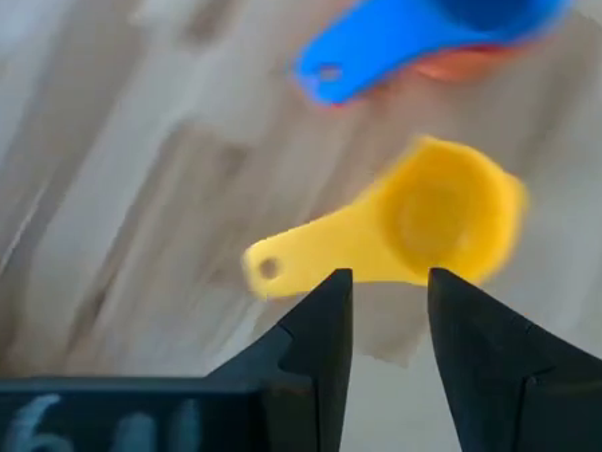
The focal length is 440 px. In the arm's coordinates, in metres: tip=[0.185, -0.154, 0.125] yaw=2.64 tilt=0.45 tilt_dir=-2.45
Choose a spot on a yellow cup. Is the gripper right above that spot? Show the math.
Yellow cup: pixel (440, 224)
Going straight down, the gripper lands at: (332, 264)
Offset right in the picture: about 0.050 m
Offset up in the picture: about 0.021 m
Picture right, in the arm's axes = (cos(yaw), sin(yaw)) = (cos(2.64), sin(2.64)) = (-0.877, 0.481)
Picture up, in the arm's axes = (-sin(yaw), cos(yaw)) = (-0.481, -0.877)
Move = offset right * picture right + offset up * picture up = 0.050 * (-0.877, 0.481) + 0.021 * (-0.481, -0.877) = (-0.054, 0.006) m
New position = tip + move = (0.185, -0.154) + (-0.054, 0.006) = (0.131, -0.148) m
Length of the move = sqrt((-0.054)^2 + 0.006^2) = 0.054 m
Lined up (within 0.02 m)? 0.054 >= 0.02, so no
